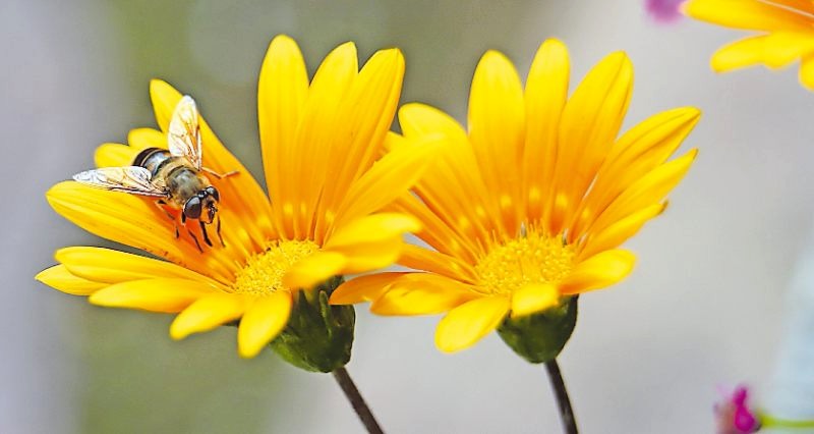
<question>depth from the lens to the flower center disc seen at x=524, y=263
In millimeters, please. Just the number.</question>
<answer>181</answer>
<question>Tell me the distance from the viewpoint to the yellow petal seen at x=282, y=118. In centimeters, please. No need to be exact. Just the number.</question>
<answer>18</answer>
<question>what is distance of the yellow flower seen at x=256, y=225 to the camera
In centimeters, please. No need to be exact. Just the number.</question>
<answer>19</answer>
